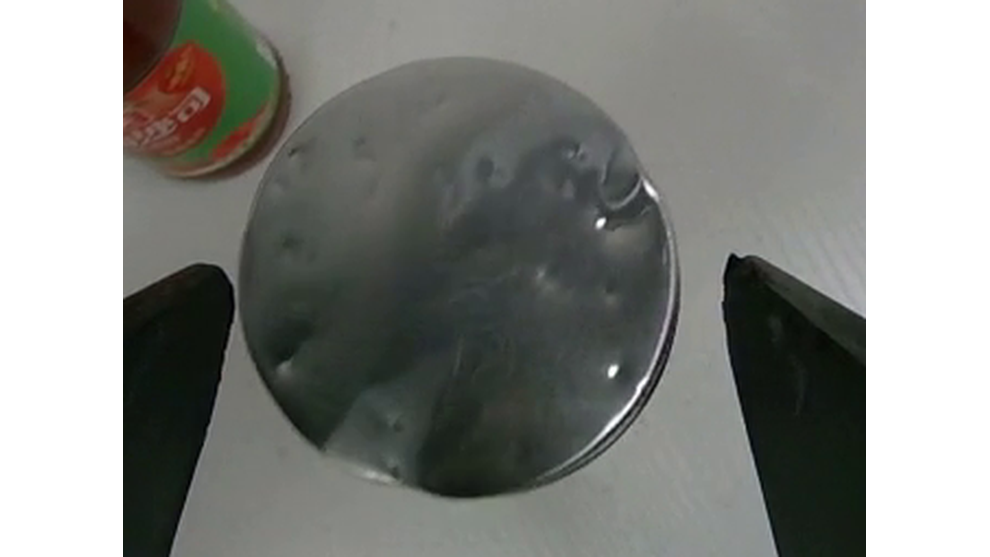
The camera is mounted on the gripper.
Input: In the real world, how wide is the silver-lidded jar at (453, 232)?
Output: I'd say 5.7 cm.
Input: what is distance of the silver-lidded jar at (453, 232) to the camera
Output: It's about 11.1 cm away.
